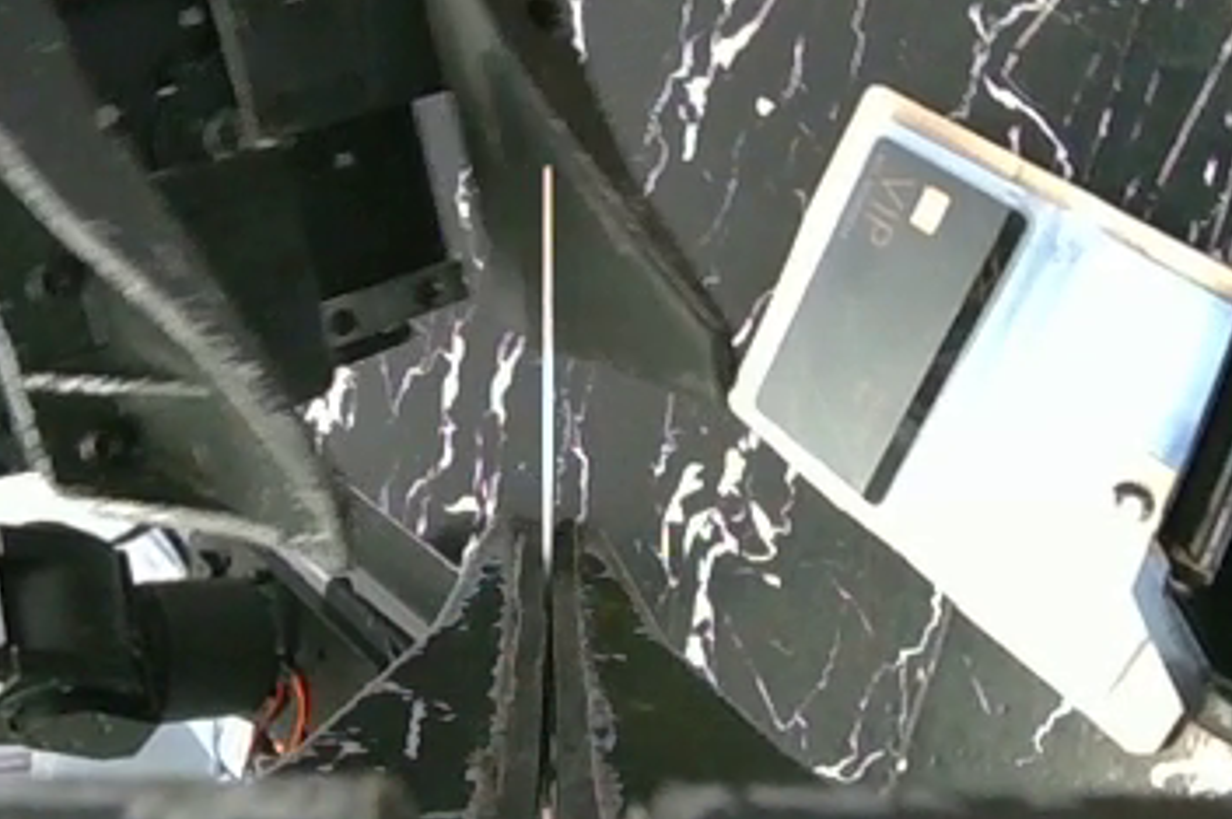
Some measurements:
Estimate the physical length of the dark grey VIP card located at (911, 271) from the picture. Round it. 8 centimetres
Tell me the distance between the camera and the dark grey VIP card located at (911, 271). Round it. 36 centimetres
